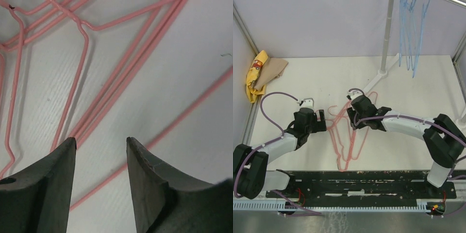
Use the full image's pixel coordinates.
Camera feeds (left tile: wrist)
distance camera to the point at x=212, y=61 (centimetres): 20.4
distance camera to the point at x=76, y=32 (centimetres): 20.8
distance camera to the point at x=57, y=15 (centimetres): 20.7
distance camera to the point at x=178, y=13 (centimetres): 20.0
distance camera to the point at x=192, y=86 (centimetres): 20.9
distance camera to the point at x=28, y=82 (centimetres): 21.9
